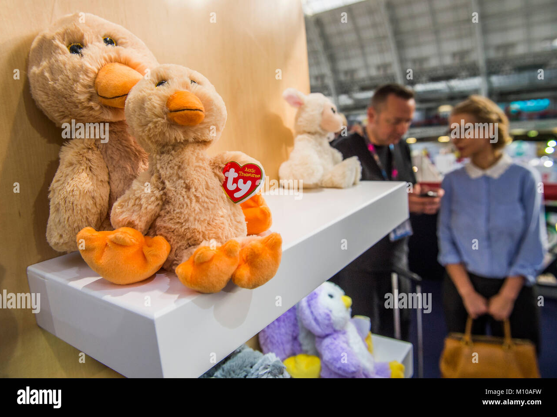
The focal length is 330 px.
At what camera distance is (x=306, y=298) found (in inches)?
41.9

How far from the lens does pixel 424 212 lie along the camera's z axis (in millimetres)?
1764

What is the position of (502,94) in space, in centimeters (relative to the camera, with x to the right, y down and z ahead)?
(162, -83, 239)

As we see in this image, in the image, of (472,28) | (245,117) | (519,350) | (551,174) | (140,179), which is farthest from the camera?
(472,28)

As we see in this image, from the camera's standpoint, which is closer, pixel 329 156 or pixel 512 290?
pixel 329 156

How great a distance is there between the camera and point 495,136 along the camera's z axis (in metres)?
1.61

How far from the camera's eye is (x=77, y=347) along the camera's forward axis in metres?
0.50

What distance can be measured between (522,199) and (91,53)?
1.74m

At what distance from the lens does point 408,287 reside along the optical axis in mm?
1753

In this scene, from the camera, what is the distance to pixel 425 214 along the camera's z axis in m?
1.84

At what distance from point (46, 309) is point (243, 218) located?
13.9 inches

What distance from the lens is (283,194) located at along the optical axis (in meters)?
1.04

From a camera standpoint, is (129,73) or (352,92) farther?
(352,92)

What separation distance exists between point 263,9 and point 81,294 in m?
1.04

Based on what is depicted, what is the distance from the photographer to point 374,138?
1615 millimetres

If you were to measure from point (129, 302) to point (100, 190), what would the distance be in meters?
0.21

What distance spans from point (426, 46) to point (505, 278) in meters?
1.87

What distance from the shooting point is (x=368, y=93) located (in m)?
2.55

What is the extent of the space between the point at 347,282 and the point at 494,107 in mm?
1233

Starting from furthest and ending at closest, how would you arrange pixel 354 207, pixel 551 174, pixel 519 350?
pixel 551 174
pixel 519 350
pixel 354 207

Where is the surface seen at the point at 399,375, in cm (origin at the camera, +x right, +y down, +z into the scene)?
(49, 67, 133)

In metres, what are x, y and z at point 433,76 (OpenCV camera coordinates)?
(1.23, -1.04, 2.61)

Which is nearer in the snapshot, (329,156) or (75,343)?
(75,343)
